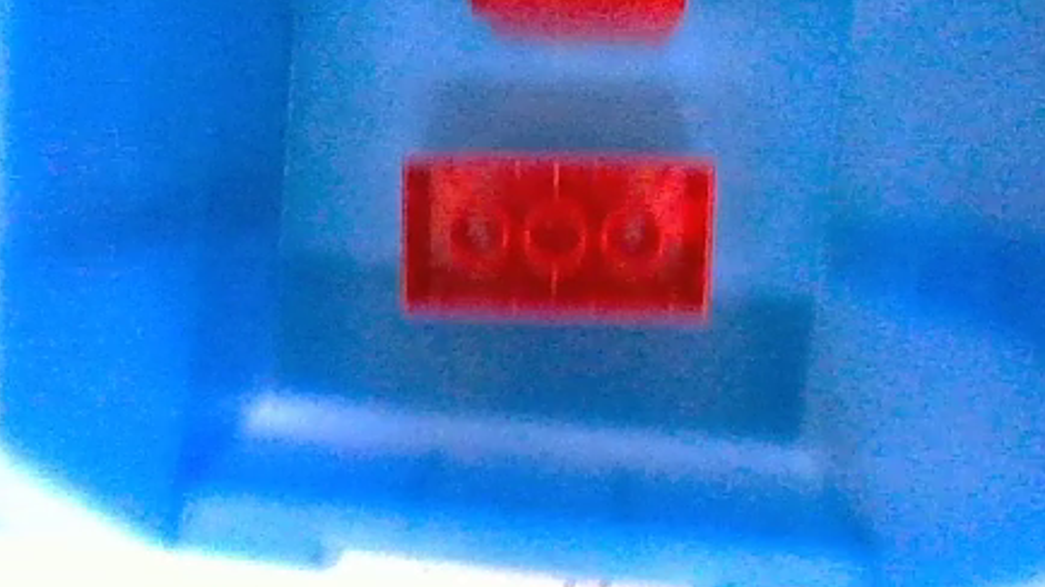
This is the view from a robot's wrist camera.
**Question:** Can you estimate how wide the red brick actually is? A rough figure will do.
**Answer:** Maybe 33 millimetres.

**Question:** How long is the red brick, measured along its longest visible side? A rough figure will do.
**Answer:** Roughly 64 millimetres.

